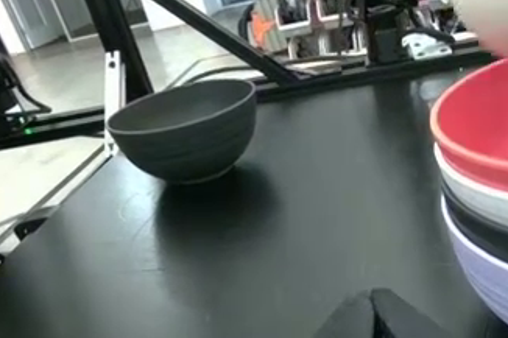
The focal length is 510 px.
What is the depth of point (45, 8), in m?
4.90
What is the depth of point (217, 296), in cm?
33.0
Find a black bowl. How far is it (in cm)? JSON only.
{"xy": [183, 130], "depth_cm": 42.0}
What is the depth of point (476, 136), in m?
0.24
